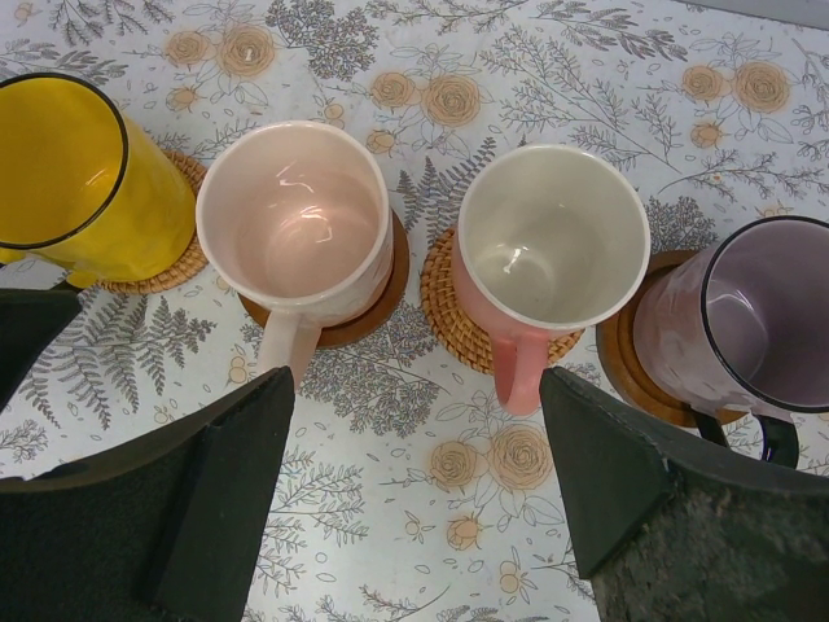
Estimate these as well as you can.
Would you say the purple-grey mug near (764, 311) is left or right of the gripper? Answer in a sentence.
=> Relative to the gripper, the purple-grey mug near (764, 311) is on the right.
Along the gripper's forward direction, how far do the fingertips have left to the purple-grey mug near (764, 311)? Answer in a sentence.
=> Along where the gripper points, the separation between its tips and the purple-grey mug near (764, 311) is 10.9 cm.
